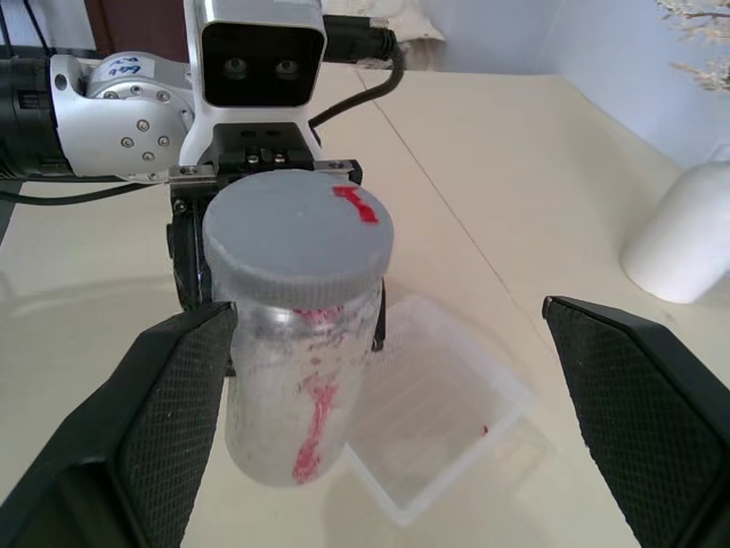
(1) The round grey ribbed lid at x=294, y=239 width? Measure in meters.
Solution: around 0.046 meters
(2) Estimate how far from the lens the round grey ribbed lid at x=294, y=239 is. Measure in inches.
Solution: around 4.3 inches
